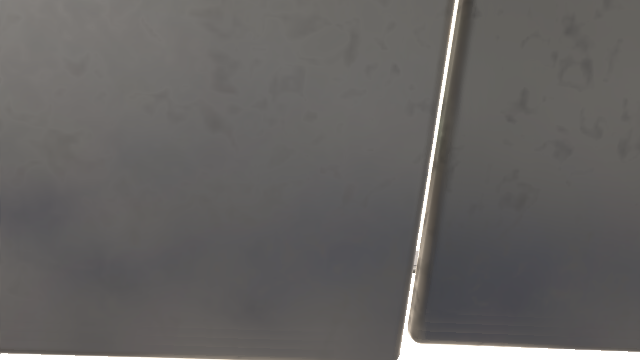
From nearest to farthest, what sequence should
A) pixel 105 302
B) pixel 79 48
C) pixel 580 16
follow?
pixel 79 48
pixel 105 302
pixel 580 16

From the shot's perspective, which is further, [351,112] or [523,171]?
[523,171]

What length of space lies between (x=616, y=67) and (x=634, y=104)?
5.4 cm

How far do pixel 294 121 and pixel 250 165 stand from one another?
64 mm

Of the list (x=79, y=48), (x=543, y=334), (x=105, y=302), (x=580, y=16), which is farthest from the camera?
(x=543, y=334)

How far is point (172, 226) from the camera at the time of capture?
0.456m

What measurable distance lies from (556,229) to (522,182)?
3.23 inches

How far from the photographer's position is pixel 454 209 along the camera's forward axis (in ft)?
1.788

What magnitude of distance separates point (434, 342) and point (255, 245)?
28.4 centimetres

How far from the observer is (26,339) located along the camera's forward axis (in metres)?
0.459

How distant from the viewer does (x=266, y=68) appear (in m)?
0.438

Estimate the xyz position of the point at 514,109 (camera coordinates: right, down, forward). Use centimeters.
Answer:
(23.5, -8.5, 53.1)

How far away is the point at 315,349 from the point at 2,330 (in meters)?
0.328

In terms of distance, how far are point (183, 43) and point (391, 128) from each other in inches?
8.86

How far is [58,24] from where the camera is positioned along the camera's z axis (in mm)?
408

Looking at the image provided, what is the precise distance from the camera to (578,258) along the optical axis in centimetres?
58.0

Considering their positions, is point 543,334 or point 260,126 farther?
point 543,334

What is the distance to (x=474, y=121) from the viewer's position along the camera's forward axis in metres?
0.527

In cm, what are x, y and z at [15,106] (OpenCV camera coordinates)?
(-28.8, -7.0, 41.7)

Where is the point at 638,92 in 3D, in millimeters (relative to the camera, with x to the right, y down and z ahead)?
(396, -109, 546)

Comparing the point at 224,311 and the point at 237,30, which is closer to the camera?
the point at 237,30

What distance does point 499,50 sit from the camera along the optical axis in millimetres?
515

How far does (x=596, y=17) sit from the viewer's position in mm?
522
